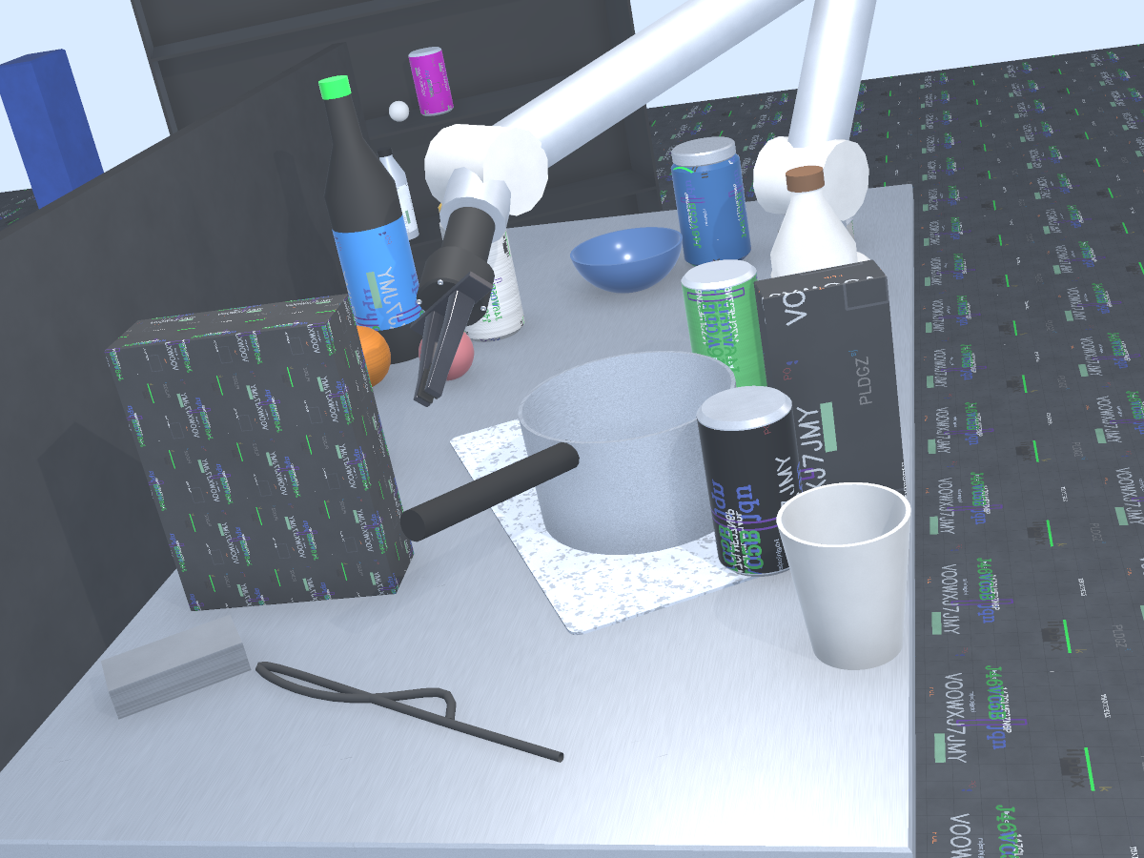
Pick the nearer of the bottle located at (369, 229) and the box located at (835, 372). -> box
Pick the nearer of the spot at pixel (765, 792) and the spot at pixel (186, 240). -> spot at pixel (765, 792)
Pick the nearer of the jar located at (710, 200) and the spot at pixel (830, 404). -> spot at pixel (830, 404)
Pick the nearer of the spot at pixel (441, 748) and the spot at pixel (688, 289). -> spot at pixel (441, 748)
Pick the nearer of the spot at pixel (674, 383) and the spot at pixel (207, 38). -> spot at pixel (674, 383)
